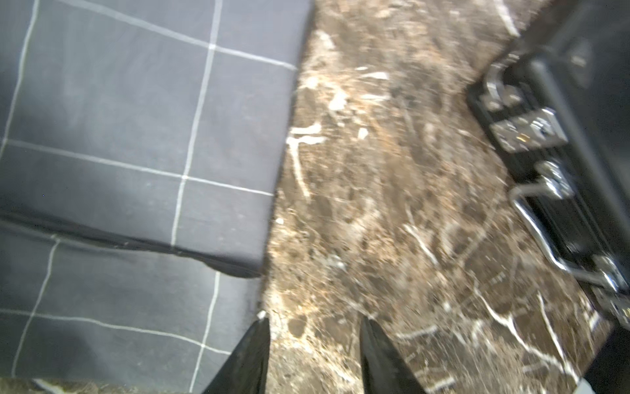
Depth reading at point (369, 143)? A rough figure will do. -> About 186 mm
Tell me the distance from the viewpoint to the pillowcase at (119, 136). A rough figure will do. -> About 145 mm
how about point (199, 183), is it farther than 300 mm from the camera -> Nope
